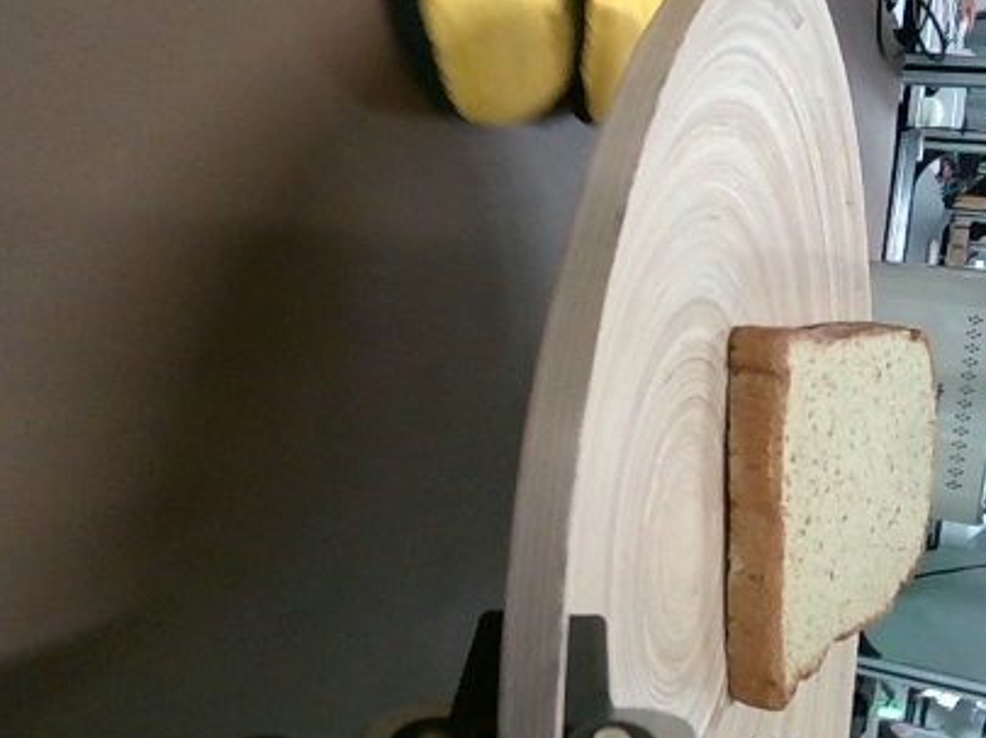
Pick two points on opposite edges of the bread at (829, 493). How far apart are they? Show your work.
Real size ≈ 10.4 cm
Edge pixels: (828, 649), (832, 325)
Size in pixels = √((832 - 828)² + (649 - 325)²) = 324 px
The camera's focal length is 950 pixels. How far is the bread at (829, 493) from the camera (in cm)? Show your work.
Distance from the camera = focal length · real size / size in pixels = 950 · 10.4 / 324 = 30.5 cm
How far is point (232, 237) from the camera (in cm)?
18.0
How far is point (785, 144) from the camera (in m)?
0.270
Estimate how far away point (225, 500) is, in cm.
18.5
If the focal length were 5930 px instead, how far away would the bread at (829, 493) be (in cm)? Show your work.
Distance from the camera = focal length · real size / size in pixels = 5930 · 10.4 / 324 = 190.3 cm
